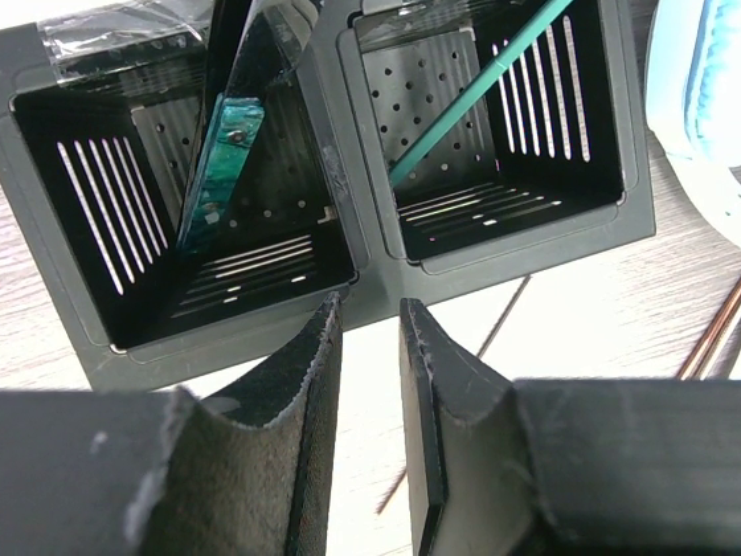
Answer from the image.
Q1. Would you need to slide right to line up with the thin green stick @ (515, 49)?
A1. yes

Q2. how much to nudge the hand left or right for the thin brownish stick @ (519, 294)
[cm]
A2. The TCP must translate sideways to align with the thin brownish stick @ (519, 294), by 8.5 centimetres right.

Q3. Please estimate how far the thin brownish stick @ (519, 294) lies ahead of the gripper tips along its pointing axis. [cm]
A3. Along where the gripper points, the separation between its tips and the thin brownish stick @ (519, 294) is 9.6 centimetres.

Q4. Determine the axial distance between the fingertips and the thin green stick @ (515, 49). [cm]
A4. The thin green stick @ (515, 49) lies ahead of the gripper tips, along the gripper axis, by 7.8 centimetres.

